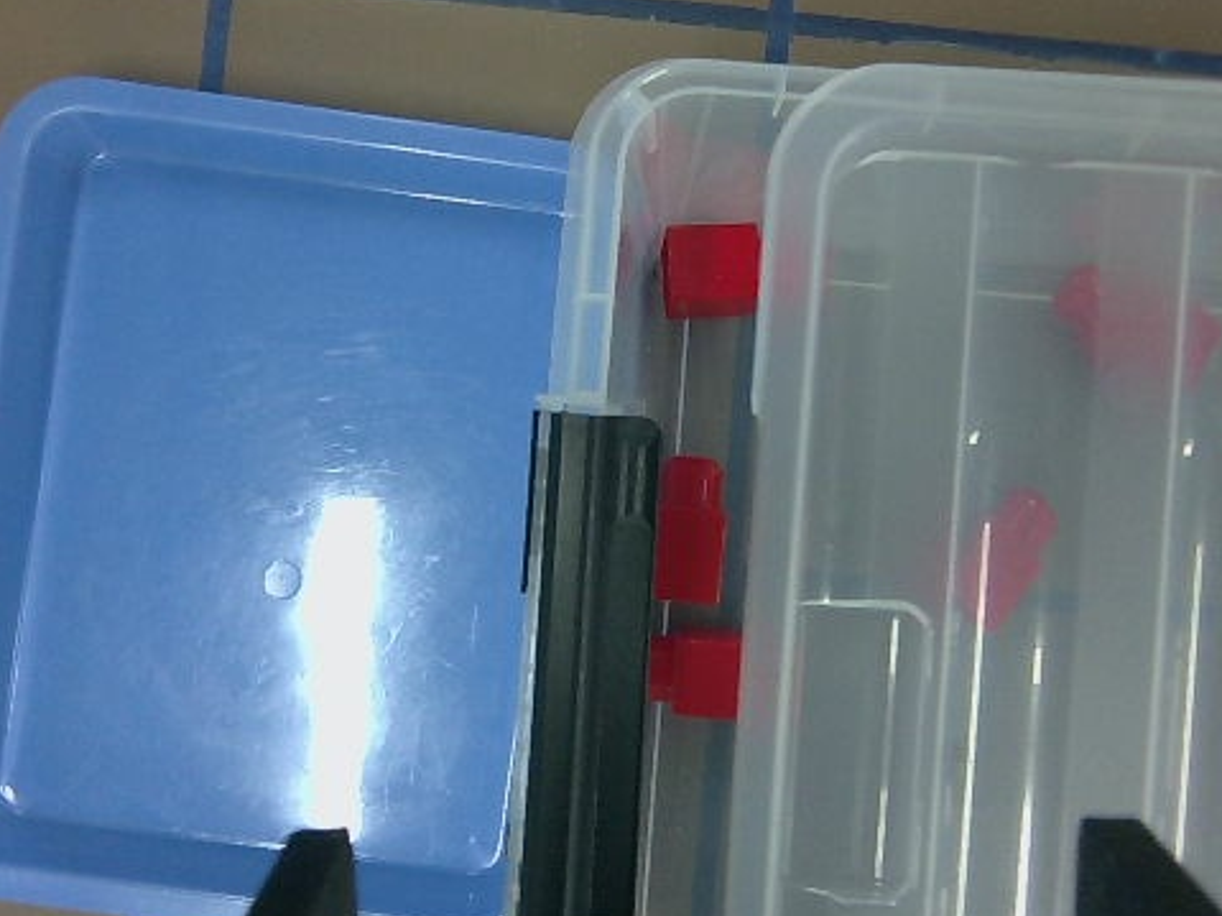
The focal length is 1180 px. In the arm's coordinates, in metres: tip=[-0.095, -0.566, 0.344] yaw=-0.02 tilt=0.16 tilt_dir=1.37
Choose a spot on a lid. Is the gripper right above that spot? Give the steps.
Lid: pixel (228, 608)
Spot straight below the gripper: (649, 657)
Error right in the picture ≈ -0.168 m
Error up in the picture ≈ -0.001 m
Picture right, in the arm's axes = (cos(yaw), sin(yaw)) = (cos(-0.02), sin(-0.02)) = (1.000, -0.020)
Picture up, in the arm's axes = (-sin(yaw), cos(yaw)) = (0.020, 1.000)
Move = error right × picture right + error up × picture up = -0.168 × (1.000, -0.020) + (-0.001) × (0.020, 1.000) = (-0.168, 0.002) m
New position = tip + move = (-0.095, -0.566) + (-0.168, 0.002) = (-0.263, -0.564) m
Distance to move = √((-0.168)² + 0.002²) = 0.168 m
Lined up (within 0.02 m)? 0.168 ≥ 0.02, so no
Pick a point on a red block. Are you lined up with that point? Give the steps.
Red block: pixel (707, 258)
Spot straight below the gripper: (649, 657)
Error right in the picture ≈ 0.031 m
Error up in the picture ≈ 0.134 m
Picture right, in the arm's axes = (cos(yaw), sin(yaw)) = (cos(-0.02), sin(-0.02)) = (1.000, -0.020)
Picture up, in the arm's axes = (-sin(yaw), cos(yaw)) = (0.020, 1.000)
Move = error right × picture right + error up × picture up = 0.031 × (1.000, -0.020) + 0.134 × (0.020, 1.000) = (0.034, 0.133) m
New position = tip + move = (-0.095, -0.566) + (0.034, 0.133) = (-0.061, -0.433) m
Distance to move = √(0.034² + 0.133²) = 0.137 m
Lined up (within 0.02 m)? 0.137 ≥ 0.02, so no
